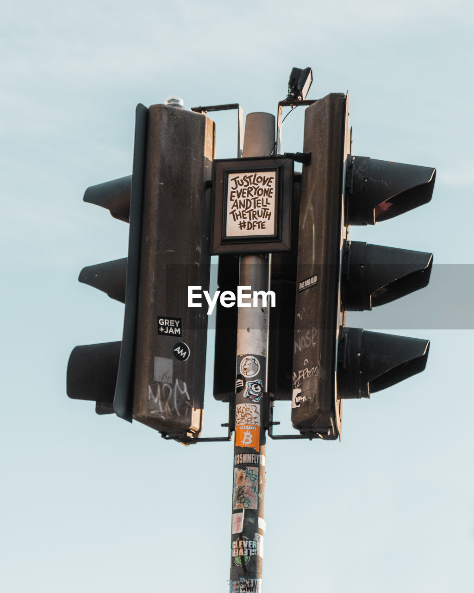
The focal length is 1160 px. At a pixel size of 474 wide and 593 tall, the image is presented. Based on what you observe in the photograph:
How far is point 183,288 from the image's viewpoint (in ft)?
35.1

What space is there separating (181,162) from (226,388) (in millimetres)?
2199

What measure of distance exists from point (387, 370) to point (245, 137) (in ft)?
9.52

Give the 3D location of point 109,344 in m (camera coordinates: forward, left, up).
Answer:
(10.73, 1.18, -0.45)

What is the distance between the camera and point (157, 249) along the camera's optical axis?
1076cm

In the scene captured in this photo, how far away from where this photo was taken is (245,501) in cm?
991

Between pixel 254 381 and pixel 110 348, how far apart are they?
1.39 metres

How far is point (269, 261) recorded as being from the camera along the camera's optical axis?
1082 centimetres

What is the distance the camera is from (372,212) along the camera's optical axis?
10.4 metres

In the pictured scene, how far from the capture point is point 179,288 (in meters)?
10.7

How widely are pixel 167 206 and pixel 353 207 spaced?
179 centimetres

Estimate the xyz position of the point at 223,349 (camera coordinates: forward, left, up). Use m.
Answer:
(11.12, 0.13, -0.51)

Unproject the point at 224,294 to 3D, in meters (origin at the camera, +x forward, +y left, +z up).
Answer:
(10.96, 0.12, 0.02)

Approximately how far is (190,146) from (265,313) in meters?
1.83

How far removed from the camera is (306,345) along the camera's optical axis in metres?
10.2

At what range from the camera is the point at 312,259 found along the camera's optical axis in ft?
33.8

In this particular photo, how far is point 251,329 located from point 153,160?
193cm

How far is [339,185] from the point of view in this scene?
10.3 meters
